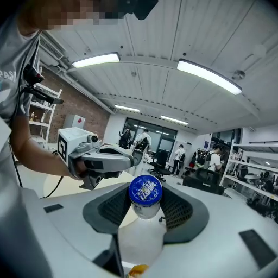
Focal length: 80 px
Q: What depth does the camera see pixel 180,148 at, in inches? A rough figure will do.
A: 142 in
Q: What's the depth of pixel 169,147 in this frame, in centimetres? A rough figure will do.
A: 478 cm
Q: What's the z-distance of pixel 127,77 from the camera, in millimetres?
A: 2094 mm
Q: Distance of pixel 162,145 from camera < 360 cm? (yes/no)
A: no
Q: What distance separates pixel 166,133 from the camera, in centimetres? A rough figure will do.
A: 485 cm
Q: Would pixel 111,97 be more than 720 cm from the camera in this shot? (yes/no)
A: no
